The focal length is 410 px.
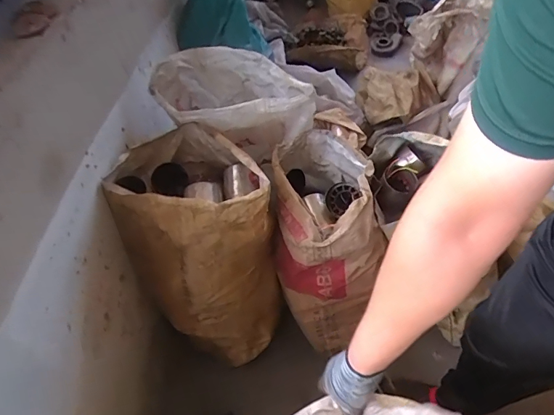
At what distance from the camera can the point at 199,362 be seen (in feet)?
3.855

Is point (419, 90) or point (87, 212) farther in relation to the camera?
point (419, 90)

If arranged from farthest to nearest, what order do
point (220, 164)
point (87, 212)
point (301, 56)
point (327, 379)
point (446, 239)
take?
point (301, 56) → point (220, 164) → point (87, 212) → point (327, 379) → point (446, 239)

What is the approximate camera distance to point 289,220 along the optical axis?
996mm

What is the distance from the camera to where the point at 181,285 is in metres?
1.005

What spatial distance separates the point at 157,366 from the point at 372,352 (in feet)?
2.601

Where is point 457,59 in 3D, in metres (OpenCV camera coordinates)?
(0.738, -0.605, 1.618)

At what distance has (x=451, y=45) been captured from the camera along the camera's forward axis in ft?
5.284

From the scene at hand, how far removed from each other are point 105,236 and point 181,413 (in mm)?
536

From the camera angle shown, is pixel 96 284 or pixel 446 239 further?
pixel 96 284

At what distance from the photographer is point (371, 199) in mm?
890

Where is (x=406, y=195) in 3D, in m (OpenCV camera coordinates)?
(0.336, -0.031, 1.036)

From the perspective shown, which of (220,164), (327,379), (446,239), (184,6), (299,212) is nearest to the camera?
(446,239)

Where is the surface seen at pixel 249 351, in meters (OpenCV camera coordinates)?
(-0.081, 0.432, 1.232)

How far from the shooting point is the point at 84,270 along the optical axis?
884 millimetres

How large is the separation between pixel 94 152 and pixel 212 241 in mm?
335

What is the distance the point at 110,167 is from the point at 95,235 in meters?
0.174

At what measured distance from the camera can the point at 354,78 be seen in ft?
7.471

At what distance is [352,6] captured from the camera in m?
2.417

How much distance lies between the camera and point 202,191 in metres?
0.967

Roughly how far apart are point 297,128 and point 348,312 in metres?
0.529

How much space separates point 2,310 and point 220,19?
1209mm

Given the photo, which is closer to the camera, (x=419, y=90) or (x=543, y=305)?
(x=543, y=305)
